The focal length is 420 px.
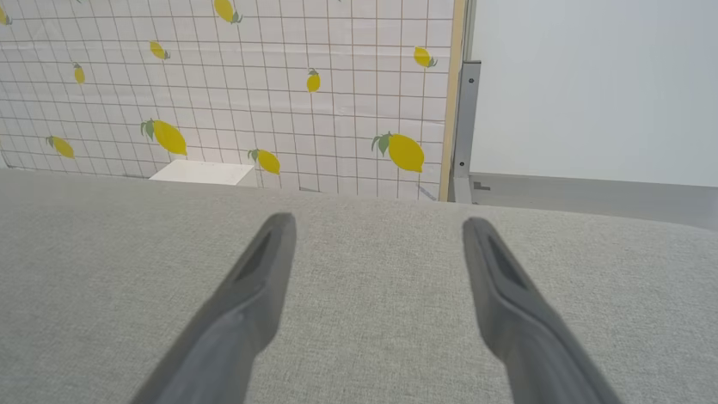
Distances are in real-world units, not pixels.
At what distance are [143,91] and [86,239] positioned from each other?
70.4cm

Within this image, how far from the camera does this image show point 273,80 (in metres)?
0.900

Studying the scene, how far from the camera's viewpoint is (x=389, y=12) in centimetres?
78.6

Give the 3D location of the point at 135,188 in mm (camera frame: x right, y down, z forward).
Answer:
(-253, -15, 484)

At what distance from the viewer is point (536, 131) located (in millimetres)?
980

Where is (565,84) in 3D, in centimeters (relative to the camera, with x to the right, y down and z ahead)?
(45.2, -25.6, 91.2)

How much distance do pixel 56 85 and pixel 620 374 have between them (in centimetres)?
123.6

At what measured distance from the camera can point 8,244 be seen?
380 millimetres

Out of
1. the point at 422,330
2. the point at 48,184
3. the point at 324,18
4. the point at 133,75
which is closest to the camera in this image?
the point at 422,330

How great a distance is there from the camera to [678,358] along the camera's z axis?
26.1 centimetres

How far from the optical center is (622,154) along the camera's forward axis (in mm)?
968

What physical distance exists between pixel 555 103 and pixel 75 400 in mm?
978

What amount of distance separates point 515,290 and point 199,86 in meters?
0.979

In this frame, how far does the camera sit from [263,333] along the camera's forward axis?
0.276 feet

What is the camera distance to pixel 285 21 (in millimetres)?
833

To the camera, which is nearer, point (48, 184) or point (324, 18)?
point (48, 184)

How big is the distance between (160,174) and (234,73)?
30.8 cm

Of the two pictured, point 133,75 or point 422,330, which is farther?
point 133,75

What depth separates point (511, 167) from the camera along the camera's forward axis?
1.037 meters

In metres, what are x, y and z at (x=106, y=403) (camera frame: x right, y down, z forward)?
(-0.144, 0.115, 0.245)

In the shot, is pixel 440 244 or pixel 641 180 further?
pixel 641 180

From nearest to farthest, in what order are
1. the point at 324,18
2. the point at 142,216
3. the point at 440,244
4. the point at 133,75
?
the point at 440,244 < the point at 142,216 < the point at 324,18 < the point at 133,75

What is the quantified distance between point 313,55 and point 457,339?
0.712 m
